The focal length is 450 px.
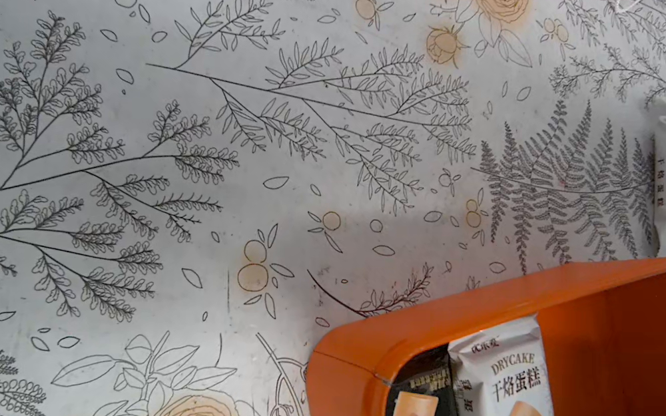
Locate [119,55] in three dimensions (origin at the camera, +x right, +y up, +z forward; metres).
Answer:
(-0.082, 0.054, 0.172)

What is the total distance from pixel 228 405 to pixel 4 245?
0.315 feet

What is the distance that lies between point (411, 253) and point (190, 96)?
117mm

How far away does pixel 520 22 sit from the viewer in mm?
263

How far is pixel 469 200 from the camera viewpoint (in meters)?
0.233

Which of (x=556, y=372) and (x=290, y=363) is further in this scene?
(x=556, y=372)

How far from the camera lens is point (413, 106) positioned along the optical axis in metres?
0.226

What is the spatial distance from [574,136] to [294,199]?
17.6cm

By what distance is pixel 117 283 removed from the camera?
0.527ft

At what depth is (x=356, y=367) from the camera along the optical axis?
0.488 feet

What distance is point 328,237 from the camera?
0.649 ft

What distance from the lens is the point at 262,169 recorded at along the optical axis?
19.0cm

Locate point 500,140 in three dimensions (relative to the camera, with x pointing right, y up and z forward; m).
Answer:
(0.088, 0.032, 0.246)

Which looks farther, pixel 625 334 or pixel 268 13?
pixel 625 334

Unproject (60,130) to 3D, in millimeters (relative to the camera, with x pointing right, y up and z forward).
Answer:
(-98, 26, 160)

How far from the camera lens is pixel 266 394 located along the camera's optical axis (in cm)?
17.7

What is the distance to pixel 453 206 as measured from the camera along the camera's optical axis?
228 mm

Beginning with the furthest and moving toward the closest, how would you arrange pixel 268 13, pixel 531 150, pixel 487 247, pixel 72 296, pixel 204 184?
pixel 531 150 > pixel 487 247 > pixel 268 13 > pixel 204 184 > pixel 72 296

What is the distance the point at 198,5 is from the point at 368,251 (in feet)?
0.396

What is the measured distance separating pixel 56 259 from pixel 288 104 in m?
0.107

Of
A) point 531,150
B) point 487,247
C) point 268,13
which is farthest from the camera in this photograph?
point 531,150

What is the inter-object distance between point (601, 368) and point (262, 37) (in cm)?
24.1

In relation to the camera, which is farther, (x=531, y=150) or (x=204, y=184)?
(x=531, y=150)
